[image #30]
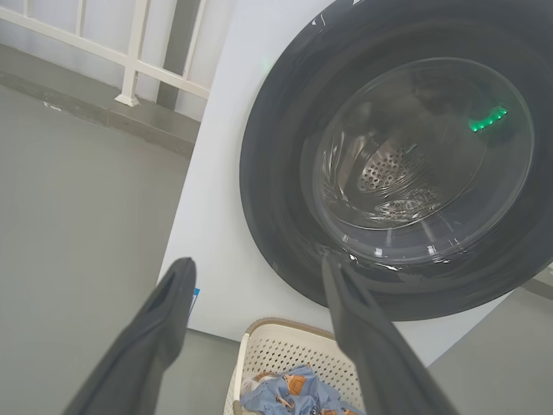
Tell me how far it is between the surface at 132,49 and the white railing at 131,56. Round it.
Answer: Around 3 centimeters.
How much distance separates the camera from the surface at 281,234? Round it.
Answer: 46 centimeters, roughly.
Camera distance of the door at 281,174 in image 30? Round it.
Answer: I'd estimate 42 centimeters.
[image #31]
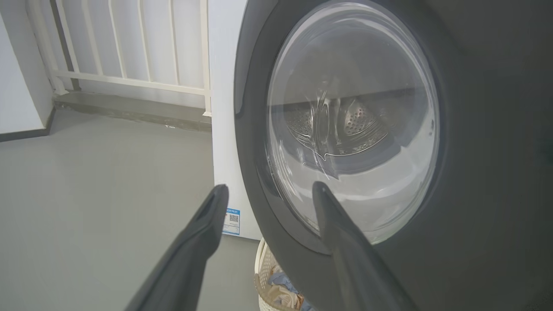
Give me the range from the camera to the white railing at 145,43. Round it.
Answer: The white railing at 145,43 sits about 116 centimeters away.
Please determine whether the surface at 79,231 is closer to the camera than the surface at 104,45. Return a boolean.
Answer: True
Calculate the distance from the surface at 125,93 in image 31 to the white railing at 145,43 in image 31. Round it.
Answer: Roughly 41 centimeters.
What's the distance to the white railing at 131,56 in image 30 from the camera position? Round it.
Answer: About 104 centimeters.
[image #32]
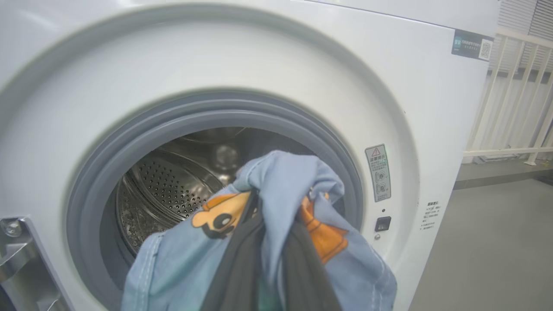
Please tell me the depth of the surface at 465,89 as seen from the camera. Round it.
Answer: 23 centimeters or so.
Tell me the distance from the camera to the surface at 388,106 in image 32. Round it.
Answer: Approximately 22 centimeters.
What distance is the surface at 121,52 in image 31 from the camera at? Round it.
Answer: It's roughly 119 centimeters from the lens.
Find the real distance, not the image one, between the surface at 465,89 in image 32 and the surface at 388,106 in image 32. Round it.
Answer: Straight line: 10 centimeters.
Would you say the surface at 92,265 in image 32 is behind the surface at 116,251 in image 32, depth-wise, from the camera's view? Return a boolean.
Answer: False
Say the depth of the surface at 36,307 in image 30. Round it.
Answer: About 55 centimeters from the camera.
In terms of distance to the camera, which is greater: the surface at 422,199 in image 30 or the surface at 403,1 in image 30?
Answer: The surface at 422,199 in image 30, I'd say.
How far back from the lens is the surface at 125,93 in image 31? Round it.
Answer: Around 138 centimeters.
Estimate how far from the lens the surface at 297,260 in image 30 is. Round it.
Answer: The depth is 49 centimeters.
